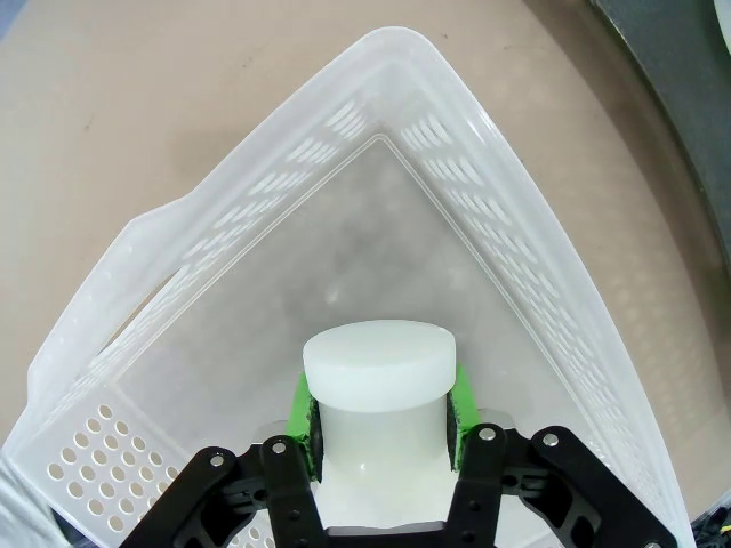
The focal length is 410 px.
[request] Tell me how far it is between the basket floor at pixel <343, 263> and pixel <58, 456>. [inches]
[reply] Just about 6.1 inches.
[request] Find out if the basket floor at pixel <343, 263> is farther than 2.8 inches from the camera
[reply] Yes
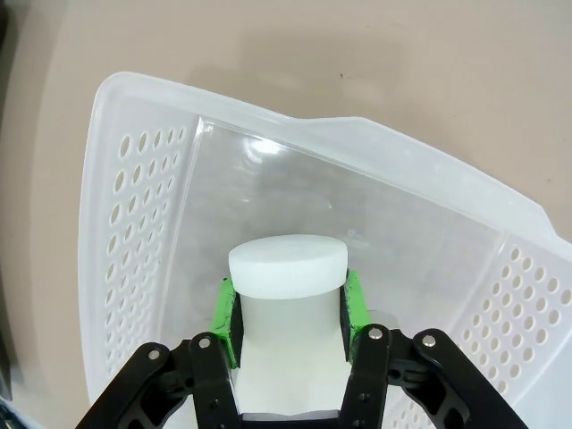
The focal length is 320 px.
[request] Tell me how far it is between the lattice basket at pixel <133, 214> and pixel <320, 393>. [inches]
[reply] Just about 4.3 inches.
[request] Find out if the Erlenmeyer flask at pixel <289, 262> is farther than 6.8 inches from the camera
[reply] No
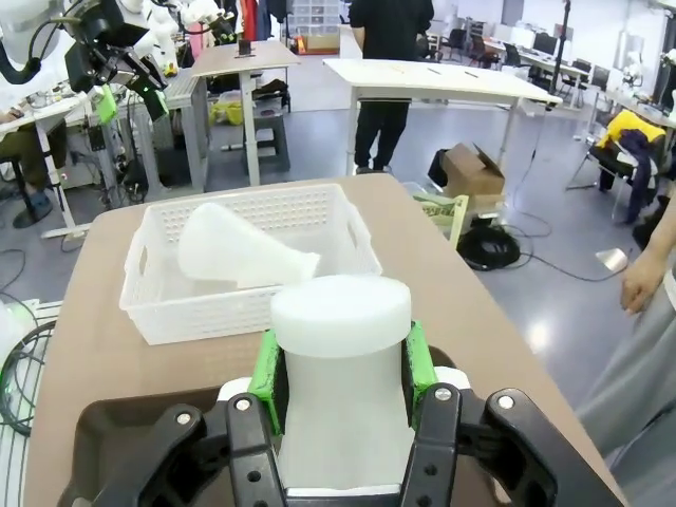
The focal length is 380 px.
[request] Tell me how far it is between the frosted white conical flask at pixel <340, 364> and pixel <543, 76>. [inches]
[reply] Just about 252.2 inches.
[request] Find out if the frosted white conical flask at pixel <340, 364> is farther than 2 inches from the camera
[reply] Yes
